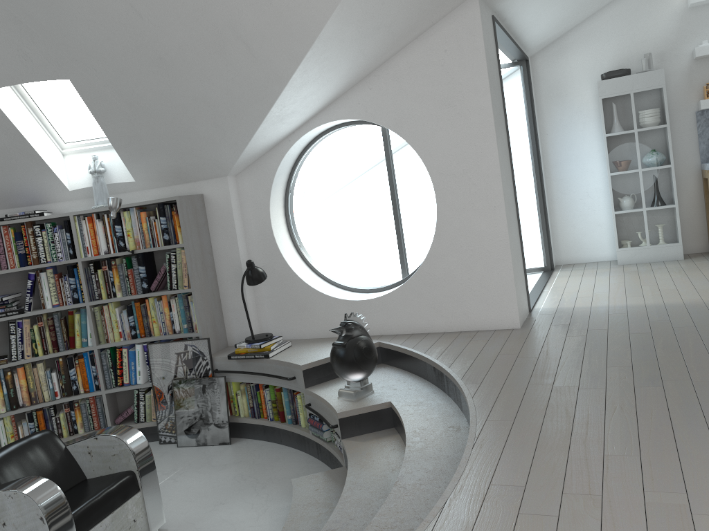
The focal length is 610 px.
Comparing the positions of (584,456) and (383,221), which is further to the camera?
(383,221)

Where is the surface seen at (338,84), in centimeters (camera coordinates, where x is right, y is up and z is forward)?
(-12, 122, 460)

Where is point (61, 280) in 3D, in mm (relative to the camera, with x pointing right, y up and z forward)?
(-2481, -282, 5193)

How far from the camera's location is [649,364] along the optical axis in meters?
3.36

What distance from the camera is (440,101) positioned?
4.56 metres

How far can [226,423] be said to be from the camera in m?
4.98

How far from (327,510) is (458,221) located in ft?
7.48

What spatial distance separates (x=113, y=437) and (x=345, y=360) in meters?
1.45

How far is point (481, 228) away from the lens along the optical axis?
15.0ft

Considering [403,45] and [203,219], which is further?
[203,219]

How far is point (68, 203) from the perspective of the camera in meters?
5.44

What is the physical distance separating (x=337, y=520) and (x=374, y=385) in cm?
145

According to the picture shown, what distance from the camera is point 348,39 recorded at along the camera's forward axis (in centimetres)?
393

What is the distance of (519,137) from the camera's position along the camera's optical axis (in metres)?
28.2

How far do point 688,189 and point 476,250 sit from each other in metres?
3.48

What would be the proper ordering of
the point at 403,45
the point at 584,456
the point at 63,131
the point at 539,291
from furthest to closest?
the point at 63,131
the point at 539,291
the point at 403,45
the point at 584,456

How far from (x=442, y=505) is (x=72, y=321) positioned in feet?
13.3

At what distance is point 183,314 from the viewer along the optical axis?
17.0 feet

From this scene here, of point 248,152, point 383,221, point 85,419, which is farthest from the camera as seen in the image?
point 383,221

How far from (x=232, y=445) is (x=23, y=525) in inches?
81.2

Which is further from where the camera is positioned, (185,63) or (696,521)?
(185,63)

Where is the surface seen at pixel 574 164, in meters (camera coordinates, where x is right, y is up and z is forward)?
(2.54, 0.95, 7.09)

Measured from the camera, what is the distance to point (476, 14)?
4386 mm
